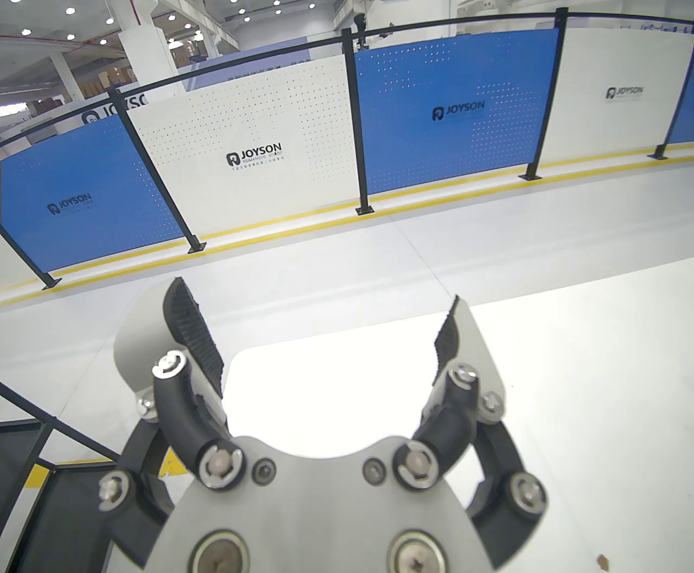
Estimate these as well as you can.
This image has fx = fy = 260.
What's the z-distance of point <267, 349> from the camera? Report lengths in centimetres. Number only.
45.8
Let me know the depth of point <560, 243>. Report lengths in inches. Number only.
56.5
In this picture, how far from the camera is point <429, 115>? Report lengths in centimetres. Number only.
175.8
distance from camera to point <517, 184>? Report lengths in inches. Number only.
78.9
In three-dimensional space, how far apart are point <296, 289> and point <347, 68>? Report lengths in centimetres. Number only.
139.3
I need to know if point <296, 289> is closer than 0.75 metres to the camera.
No
